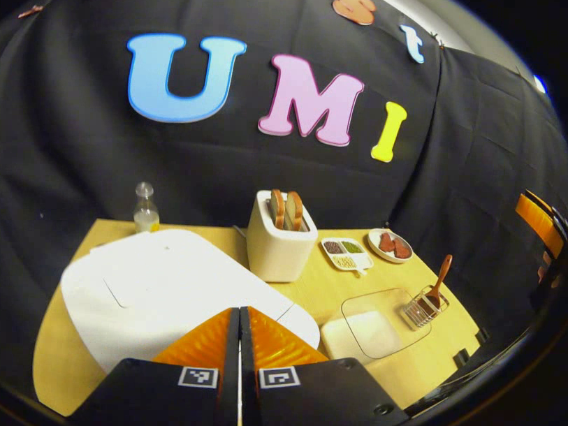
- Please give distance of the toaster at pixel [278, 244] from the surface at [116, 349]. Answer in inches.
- It's about 14.6in.
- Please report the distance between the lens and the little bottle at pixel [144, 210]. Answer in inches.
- Estimated at 16.4in.
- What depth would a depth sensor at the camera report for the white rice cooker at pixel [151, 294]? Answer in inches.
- Estimated at 7.5in.
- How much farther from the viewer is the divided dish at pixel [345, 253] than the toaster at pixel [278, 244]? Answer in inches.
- 8.2in, approximately.
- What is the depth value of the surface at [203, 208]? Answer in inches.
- 26.6in, roughly.
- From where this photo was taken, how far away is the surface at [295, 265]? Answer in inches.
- That's 19.6in.
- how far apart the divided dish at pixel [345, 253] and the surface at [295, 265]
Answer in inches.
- Roughly 9.3in in a straight line.
